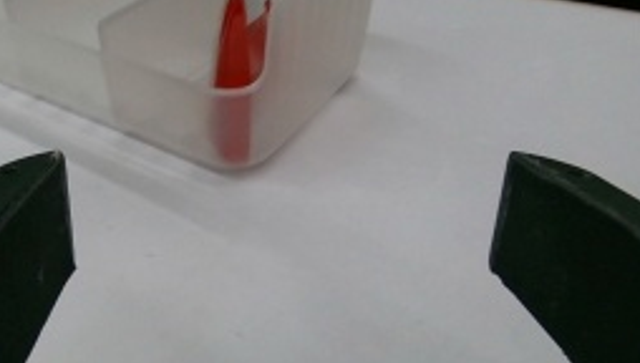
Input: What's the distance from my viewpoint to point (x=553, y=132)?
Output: 0.305 m.
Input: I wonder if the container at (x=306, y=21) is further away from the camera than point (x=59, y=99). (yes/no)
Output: No.
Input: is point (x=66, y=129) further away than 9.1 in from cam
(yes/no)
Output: Yes.
